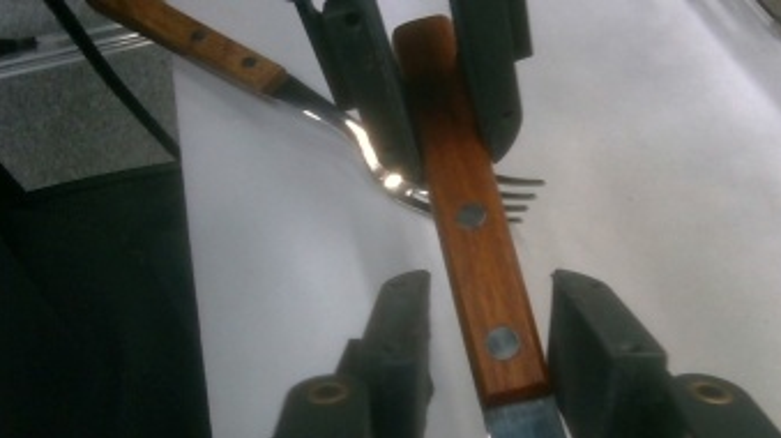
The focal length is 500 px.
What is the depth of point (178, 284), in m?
0.204
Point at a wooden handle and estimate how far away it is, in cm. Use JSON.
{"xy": [498, 330], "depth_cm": 9.0}
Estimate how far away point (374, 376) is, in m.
0.071
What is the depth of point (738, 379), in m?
0.144
